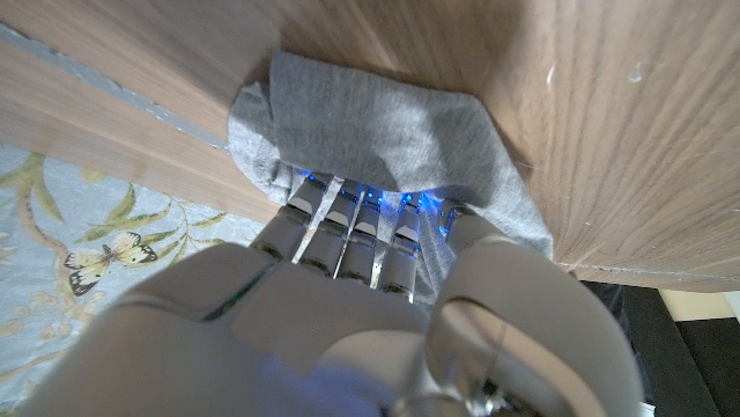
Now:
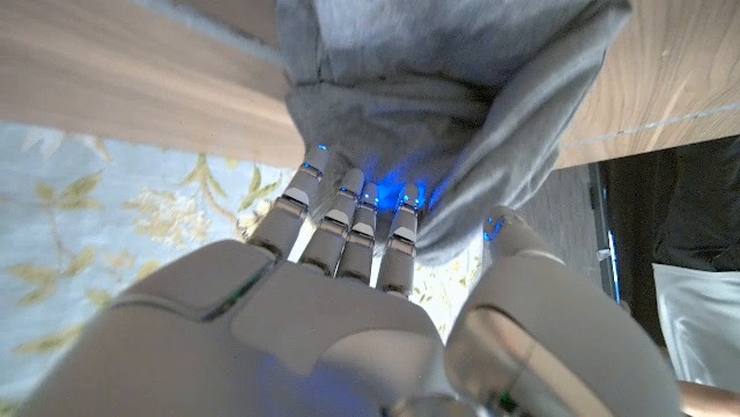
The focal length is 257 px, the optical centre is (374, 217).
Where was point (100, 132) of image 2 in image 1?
out of view
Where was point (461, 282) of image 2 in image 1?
hidden
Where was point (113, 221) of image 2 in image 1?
out of view
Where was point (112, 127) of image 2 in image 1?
out of view
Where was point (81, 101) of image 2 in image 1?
out of view
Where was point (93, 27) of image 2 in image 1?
out of view
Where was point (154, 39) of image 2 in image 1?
out of view
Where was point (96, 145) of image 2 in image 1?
out of view
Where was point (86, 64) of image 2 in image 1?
out of view
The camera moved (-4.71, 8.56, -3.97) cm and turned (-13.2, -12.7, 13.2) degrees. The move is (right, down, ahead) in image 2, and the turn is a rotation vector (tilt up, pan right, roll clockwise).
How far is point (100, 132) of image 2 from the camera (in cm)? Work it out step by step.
Match in image 1: out of view, so can't triangulate
Depth: about 30.4 cm
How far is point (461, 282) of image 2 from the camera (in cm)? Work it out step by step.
Match in image 1: hidden, so can't triangulate
Depth: about 93.8 cm
